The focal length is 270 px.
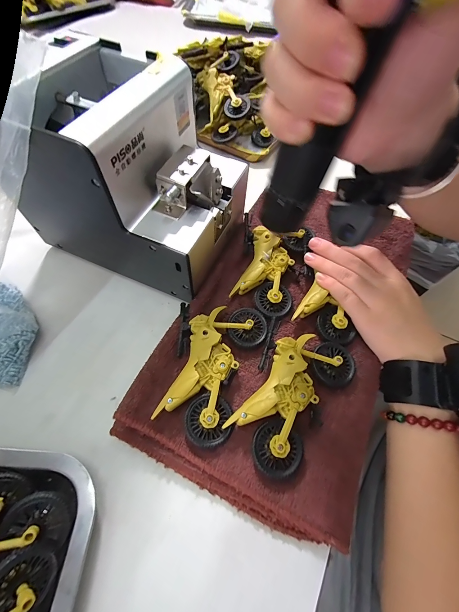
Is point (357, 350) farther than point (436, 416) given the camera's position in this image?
Yes

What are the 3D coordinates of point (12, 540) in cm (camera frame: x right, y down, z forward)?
(-12.5, 13.6, 15.5)

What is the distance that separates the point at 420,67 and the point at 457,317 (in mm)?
1298

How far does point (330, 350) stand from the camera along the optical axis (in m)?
0.239

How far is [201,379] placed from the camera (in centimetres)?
21.6

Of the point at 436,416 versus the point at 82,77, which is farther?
the point at 82,77

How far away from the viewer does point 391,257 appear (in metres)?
0.302

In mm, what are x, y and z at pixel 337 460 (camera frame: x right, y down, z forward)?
(82, 117, 203)

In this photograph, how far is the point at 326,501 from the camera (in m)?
0.189

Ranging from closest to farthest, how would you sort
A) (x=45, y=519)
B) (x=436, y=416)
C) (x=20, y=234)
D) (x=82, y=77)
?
(x=45, y=519) → (x=436, y=416) → (x=82, y=77) → (x=20, y=234)

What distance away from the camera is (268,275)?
271 mm

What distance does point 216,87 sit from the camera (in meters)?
0.371

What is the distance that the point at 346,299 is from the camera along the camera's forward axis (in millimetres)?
246

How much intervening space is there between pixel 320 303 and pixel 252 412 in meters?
0.119

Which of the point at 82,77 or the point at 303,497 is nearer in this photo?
the point at 303,497

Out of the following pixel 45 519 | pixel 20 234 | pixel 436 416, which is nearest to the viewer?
pixel 45 519

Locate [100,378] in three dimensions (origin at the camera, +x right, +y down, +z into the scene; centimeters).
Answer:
(-11.1, 6.2, 23.0)

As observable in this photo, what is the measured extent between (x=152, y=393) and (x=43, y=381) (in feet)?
0.309

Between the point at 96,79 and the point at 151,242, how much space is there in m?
0.163

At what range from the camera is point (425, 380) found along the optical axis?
21.5 cm

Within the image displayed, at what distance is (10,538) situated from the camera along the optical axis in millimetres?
156

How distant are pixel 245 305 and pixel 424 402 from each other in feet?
0.550

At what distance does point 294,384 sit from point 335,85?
0.187 metres
